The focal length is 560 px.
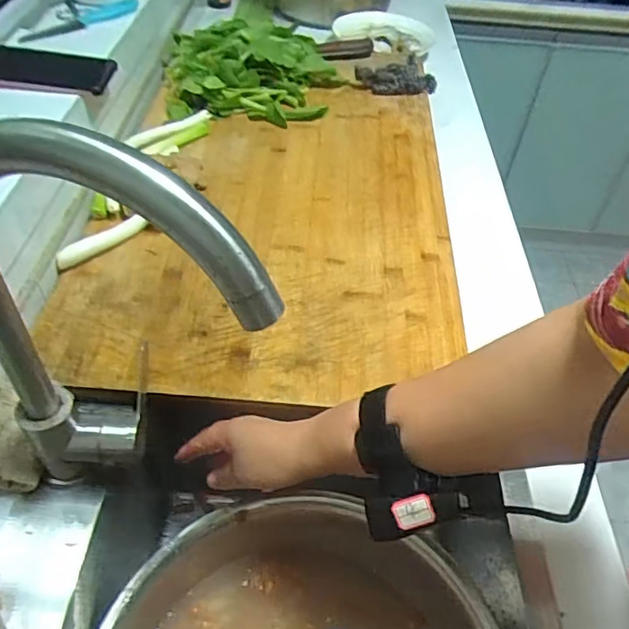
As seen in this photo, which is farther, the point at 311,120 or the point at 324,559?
the point at 311,120

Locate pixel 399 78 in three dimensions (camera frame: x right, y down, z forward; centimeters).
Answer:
(13.7, -38.2, 91.1)

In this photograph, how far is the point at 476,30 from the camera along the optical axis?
1.361 m

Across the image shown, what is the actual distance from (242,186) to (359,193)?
0.152m

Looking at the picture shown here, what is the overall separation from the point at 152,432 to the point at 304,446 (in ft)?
0.686

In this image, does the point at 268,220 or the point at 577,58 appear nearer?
the point at 268,220

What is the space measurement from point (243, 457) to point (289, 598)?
0.181m

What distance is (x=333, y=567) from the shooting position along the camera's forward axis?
1.832ft

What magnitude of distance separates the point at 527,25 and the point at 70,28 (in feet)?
3.535

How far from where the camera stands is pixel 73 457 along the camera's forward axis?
0.444 meters

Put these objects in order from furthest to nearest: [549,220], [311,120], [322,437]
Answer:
1. [549,220]
2. [311,120]
3. [322,437]

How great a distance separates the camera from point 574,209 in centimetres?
179.1

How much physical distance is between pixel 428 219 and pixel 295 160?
21.1 cm

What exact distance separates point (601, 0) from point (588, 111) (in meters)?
0.269

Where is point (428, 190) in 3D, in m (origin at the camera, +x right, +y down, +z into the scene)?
(0.150, -0.162, 0.739)

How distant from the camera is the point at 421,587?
1.819ft

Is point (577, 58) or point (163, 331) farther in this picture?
point (577, 58)

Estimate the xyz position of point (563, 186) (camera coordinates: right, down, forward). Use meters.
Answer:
(0.766, -0.395, 1.731)

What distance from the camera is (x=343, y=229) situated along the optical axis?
2.261ft

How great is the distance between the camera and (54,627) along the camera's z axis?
68.8 cm

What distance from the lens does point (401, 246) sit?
26.31 inches

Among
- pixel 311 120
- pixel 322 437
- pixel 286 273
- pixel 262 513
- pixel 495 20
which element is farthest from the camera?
pixel 495 20

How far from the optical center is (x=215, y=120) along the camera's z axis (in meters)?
0.845
